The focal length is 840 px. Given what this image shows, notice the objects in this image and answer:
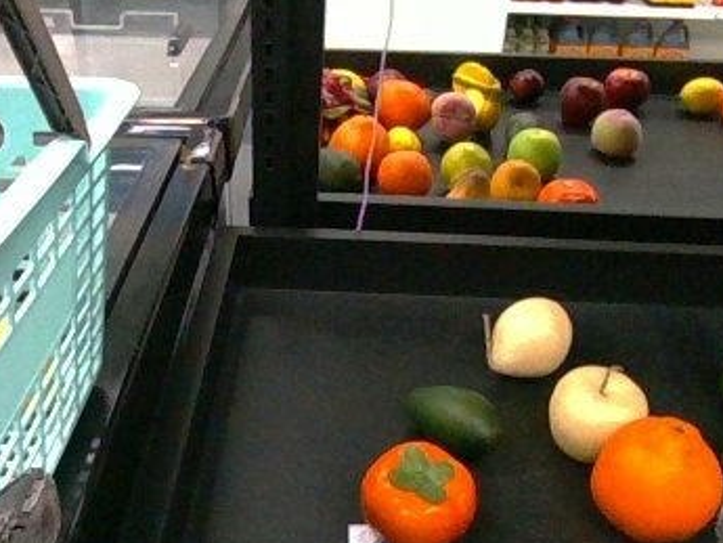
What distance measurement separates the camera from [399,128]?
1.377 meters

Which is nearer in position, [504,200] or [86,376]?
[86,376]

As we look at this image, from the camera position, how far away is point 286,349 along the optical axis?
0.879 m

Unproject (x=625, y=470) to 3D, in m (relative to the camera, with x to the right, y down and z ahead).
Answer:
(0.203, 0.154, 0.646)

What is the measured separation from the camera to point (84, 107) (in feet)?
1.562

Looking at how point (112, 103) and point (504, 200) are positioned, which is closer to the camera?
point (112, 103)

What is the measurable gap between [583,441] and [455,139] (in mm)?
815

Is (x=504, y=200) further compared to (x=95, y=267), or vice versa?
(x=504, y=200)

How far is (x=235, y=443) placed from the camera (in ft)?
2.426

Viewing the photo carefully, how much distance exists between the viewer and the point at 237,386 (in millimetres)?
814

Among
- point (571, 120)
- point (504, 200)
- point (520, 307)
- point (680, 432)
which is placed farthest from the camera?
point (571, 120)

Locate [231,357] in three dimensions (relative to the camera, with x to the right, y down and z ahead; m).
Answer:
(-0.135, 0.089, 0.857)

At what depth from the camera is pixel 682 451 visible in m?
0.634

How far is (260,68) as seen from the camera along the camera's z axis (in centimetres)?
89.8

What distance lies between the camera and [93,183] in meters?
0.446

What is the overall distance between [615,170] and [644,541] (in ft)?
2.823

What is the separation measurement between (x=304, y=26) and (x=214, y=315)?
32.5cm

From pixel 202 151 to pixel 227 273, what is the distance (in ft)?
0.508

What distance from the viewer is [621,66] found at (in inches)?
68.94

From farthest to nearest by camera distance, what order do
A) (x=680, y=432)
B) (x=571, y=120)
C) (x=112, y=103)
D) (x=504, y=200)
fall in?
1. (x=571, y=120)
2. (x=504, y=200)
3. (x=680, y=432)
4. (x=112, y=103)

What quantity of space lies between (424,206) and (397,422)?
36.2 centimetres

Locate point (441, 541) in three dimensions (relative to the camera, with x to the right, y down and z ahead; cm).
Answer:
(5.9, 20.2, 61.5)

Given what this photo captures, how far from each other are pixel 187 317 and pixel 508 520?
1.114 ft
